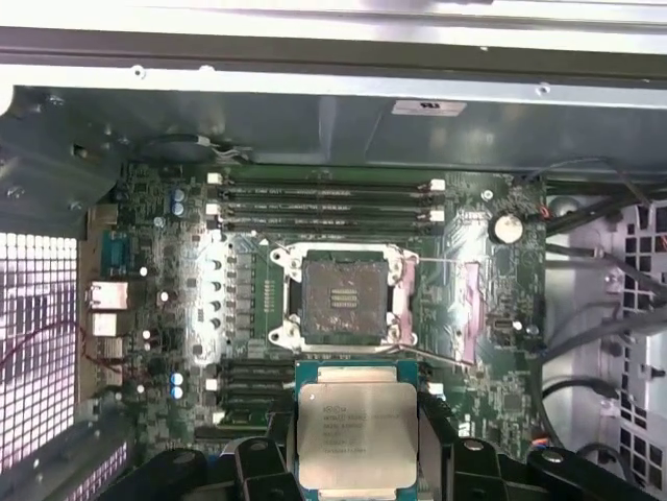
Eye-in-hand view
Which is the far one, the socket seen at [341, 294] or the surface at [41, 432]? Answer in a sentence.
As for the socket seen at [341, 294] and the surface at [41, 432], the farther away is the socket seen at [341, 294].
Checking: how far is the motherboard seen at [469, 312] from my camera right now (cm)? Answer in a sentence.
The estimated depth of the motherboard seen at [469, 312] from the camera is 29.2cm.
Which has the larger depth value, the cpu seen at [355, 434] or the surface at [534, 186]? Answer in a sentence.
Looking at the cpu seen at [355, 434] and the surface at [534, 186], the one further back is the surface at [534, 186].
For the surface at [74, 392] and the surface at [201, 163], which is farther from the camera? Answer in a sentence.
Out of the surface at [74, 392] and the surface at [201, 163], the one further from the camera is the surface at [201, 163].
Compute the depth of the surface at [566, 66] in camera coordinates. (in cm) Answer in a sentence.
The distance between the lens and the surface at [566, 66] is 14.2cm.
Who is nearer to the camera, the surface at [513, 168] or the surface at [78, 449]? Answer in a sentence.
From the camera's viewpoint, the closer of the surface at [513, 168] and the surface at [78, 449] is the surface at [78, 449].
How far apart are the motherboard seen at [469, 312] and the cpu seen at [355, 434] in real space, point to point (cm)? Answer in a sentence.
The distance of the motherboard seen at [469, 312] from the cpu seen at [355, 434] is about 17.5cm.
